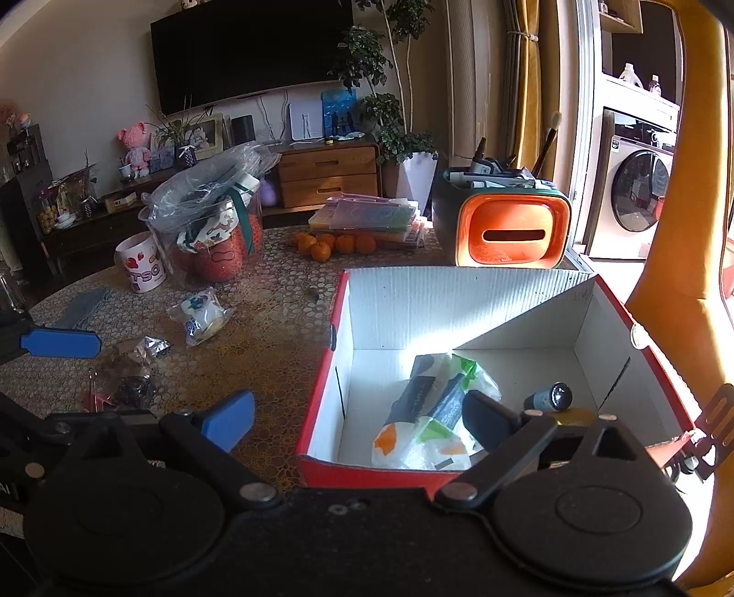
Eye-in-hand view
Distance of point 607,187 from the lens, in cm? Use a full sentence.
In this image, the depth of point 607,187 is roughly 128.1 centimeters.
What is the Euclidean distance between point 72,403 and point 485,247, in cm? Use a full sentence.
The vector from point 72,403 to point 485,247 has a length of 62.5 centimeters.
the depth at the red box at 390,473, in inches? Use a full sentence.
The red box at 390,473 appears at a camera distance of 6.5 inches.
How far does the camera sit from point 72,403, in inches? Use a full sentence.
The camera is separated from point 72,403 by 13.4 inches.
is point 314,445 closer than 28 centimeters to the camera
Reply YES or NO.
YES
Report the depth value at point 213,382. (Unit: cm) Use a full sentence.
Looking through the camera, point 213,382 is about 37.2 centimeters away.
